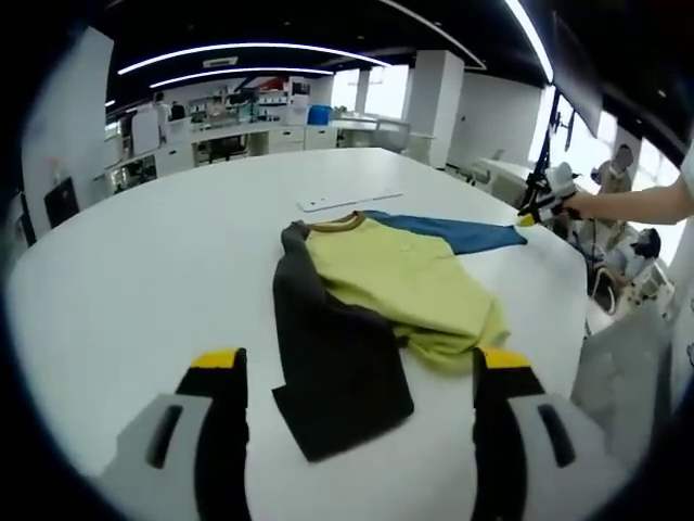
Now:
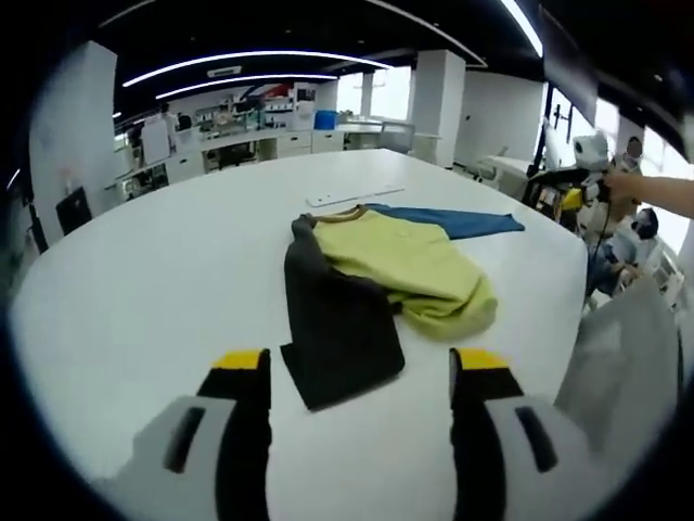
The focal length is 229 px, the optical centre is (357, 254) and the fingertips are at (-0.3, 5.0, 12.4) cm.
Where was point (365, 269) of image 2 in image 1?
[365, 293]
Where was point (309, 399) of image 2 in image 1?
[308, 450]
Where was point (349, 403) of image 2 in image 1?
[352, 453]
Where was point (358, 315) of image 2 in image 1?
[360, 352]
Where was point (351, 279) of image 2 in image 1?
[352, 309]
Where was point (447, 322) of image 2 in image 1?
[458, 360]
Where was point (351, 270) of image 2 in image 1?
[350, 295]
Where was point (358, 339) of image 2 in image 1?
[360, 381]
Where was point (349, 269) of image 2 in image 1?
[347, 293]
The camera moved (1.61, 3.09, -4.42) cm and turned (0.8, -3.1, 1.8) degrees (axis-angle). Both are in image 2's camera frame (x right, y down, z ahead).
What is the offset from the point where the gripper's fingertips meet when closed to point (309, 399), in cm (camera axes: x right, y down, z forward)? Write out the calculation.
In image 1: (308, 450)
Lens distortion: too large to triangulate
Depth by eye ~ 18.0 cm
Right of the camera ~ -4.5 cm
Down from the camera ~ 13.6 cm
From the fingertips = (right, down, depth) - fingertips = (-4.5, 13.6, 18.0) - (-0.3, 5.0, 12.4) = (-4.2, 8.6, 5.6) cm
Between the fingers? no
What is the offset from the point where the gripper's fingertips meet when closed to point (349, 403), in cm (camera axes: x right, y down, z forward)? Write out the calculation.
In image 1: (352, 453)
Lens distortion: too large to triangulate
Depth by eye ~ 18.2 cm
Right of the camera ~ -0.7 cm
Down from the camera ~ 13.9 cm
From the fingertips = (right, down, depth) - fingertips = (-0.7, 13.9, 18.2) - (-0.3, 5.0, 12.4) = (-0.4, 8.9, 5.8) cm
Between the fingers? no
